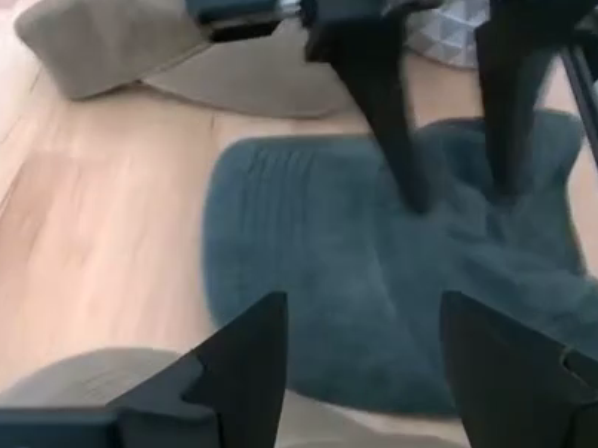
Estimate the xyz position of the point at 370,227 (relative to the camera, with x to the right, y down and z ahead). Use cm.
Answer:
(3.2, 0.2, 21.3)

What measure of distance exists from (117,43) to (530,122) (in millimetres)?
206

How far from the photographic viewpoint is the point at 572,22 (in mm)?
161

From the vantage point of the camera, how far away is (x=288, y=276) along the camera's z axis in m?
0.204

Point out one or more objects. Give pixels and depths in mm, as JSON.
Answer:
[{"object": "crown", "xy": [460, 236], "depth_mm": 201}, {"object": "dark hat", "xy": [361, 377], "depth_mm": 192}]

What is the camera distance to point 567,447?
58 mm

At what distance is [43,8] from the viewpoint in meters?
0.243

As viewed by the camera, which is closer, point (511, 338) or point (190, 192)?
point (511, 338)

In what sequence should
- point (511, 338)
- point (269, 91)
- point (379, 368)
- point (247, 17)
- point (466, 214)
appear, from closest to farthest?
point (511, 338), point (247, 17), point (379, 368), point (466, 214), point (269, 91)

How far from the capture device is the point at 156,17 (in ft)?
0.827

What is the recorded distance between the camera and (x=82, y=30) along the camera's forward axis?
24.9 centimetres

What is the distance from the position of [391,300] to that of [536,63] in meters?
0.105

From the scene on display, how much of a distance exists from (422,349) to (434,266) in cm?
3.4

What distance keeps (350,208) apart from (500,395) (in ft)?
0.489

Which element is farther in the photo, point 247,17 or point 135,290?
point 135,290

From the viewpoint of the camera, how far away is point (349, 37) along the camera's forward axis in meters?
0.159

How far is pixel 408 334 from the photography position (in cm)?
19.1

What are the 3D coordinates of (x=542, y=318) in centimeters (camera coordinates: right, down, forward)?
(9.4, 3.6, 17.9)
